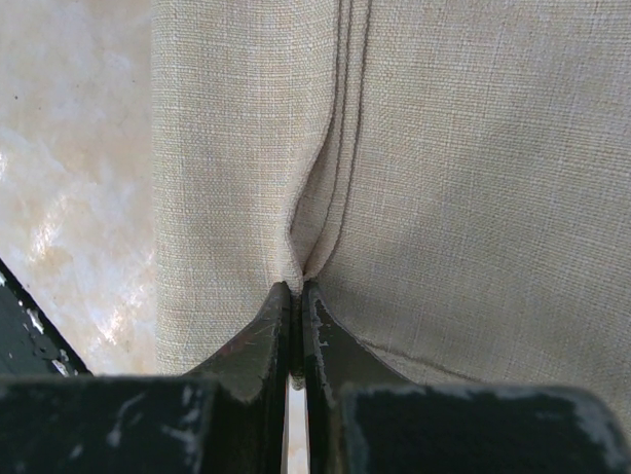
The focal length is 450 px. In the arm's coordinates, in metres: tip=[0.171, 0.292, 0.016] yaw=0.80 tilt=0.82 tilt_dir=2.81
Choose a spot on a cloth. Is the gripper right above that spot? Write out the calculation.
Cloth: at (448, 145)
Spot straight below the gripper: (304, 288)
Gap right in the picture ~ 0.045 m
Gap up in the picture ~ 0.048 m
Picture right, in the arm's axes = (cos(yaw), sin(yaw)) = (cos(0.80), sin(0.80)) = (0.697, 0.717)
Picture up, in the arm's axes = (-sin(yaw), cos(yaw)) = (-0.717, 0.697)
Move = gap right * picture right + gap up * picture up = 0.045 * (0.697, 0.717) + 0.048 * (-0.717, 0.697) = (-0.003, 0.066) m
Target = tip + move = (0.171, 0.292) + (-0.003, 0.066) = (0.168, 0.358) m
Distance to move = sqrt((-0.003)**2 + 0.066**2) = 0.066 m
Lined up (within 0.02 m)? 0.066 >= 0.02, so no
